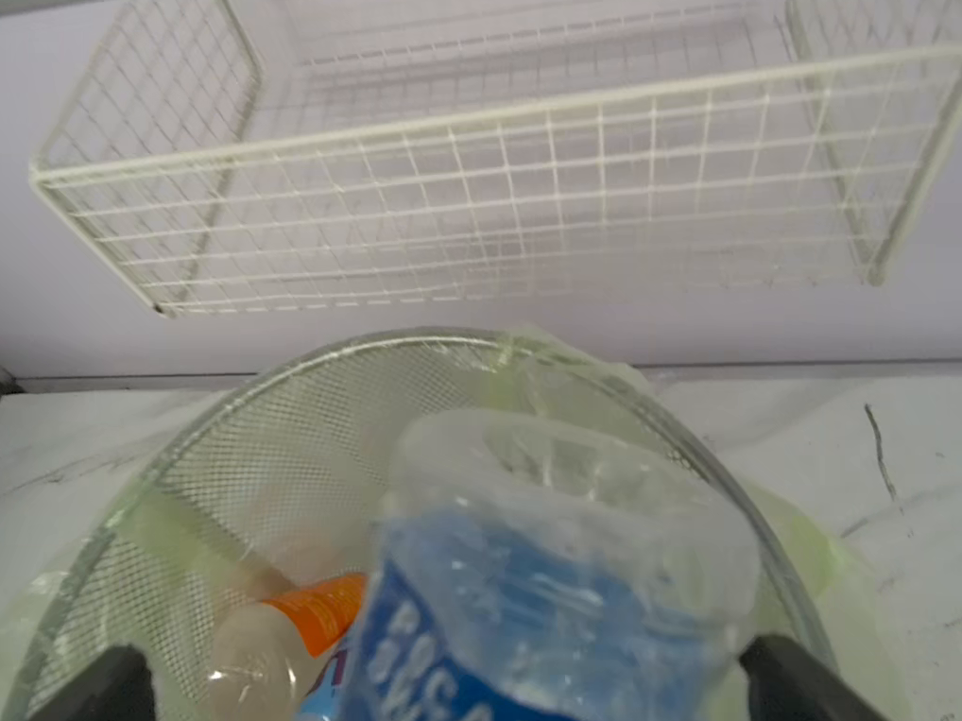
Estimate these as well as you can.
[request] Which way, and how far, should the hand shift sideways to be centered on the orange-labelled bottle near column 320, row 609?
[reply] left by 5.6 centimeters
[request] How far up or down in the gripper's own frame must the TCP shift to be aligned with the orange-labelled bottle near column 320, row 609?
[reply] down by 17.3 centimeters
